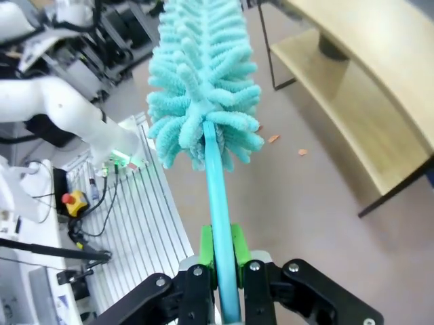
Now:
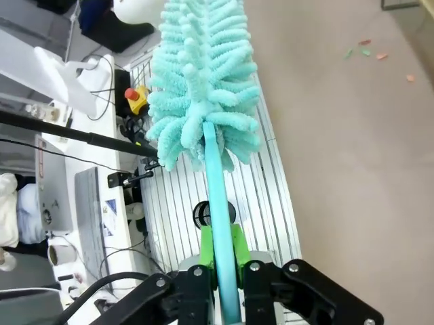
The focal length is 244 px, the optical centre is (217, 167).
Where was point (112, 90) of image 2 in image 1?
[53, 194]
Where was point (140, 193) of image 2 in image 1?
[87, 288]
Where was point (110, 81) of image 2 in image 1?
[50, 186]
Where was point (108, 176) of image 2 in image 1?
[57, 274]
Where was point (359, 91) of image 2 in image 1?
[254, 178]
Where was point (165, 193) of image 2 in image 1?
[108, 288]
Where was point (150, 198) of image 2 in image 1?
[96, 293]
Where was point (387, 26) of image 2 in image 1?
[279, 106]
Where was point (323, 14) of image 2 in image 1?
hidden
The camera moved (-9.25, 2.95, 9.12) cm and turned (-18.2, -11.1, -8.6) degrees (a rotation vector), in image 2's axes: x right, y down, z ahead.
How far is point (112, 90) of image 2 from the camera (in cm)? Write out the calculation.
Same point in image 1: (53, 194)
Lens distortion: too large to triangulate
Depth: about 82.1 cm
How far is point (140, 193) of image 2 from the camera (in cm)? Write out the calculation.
Same point in image 1: (87, 288)
Lens distortion: too large to triangulate
Depth: about 81.3 cm
